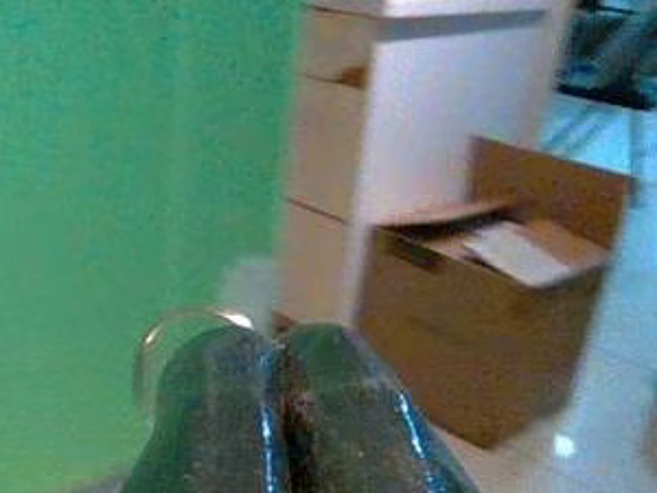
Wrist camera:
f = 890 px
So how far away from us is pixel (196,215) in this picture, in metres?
Pixel (196,215) sits about 0.44m away.
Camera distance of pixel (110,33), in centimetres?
Maybe 37cm.
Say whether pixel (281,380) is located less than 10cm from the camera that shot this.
yes
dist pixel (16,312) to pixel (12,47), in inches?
About 5in apart.
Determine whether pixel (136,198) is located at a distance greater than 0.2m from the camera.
yes
